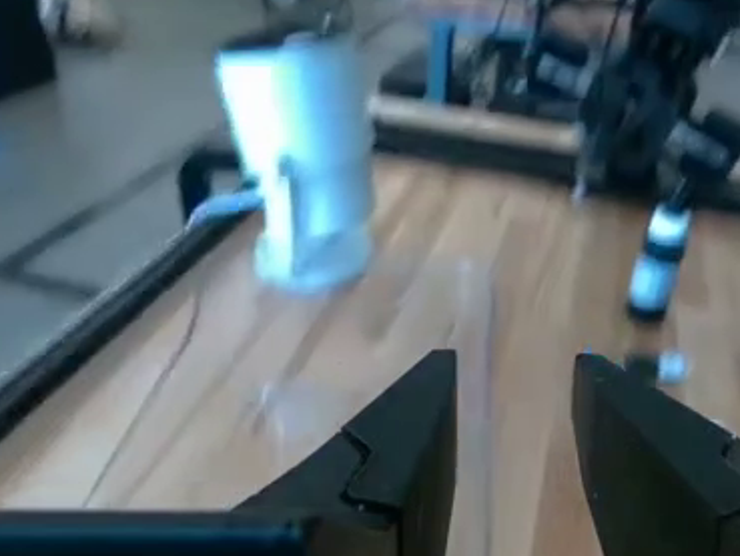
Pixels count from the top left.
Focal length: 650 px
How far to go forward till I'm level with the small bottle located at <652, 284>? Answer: 38.9 centimeters
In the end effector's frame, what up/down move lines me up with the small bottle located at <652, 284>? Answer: 13.0 centimeters down
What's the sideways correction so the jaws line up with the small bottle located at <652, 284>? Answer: 13.6 centimeters right
